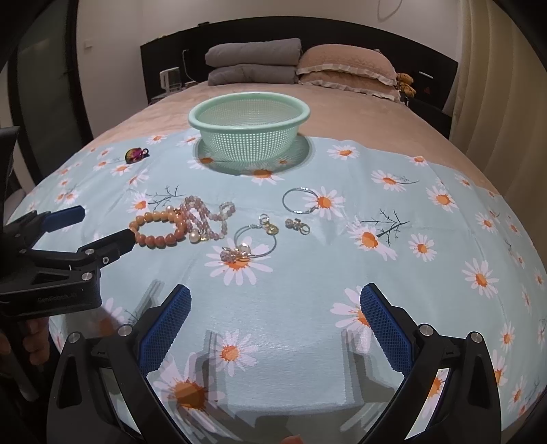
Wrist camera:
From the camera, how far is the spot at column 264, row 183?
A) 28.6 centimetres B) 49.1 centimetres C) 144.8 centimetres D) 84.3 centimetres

A

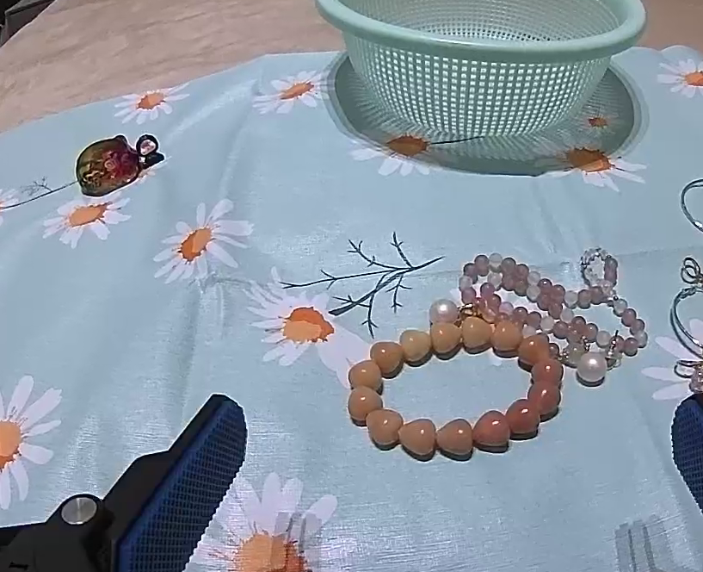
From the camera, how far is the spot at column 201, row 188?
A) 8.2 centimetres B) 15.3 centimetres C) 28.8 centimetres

C

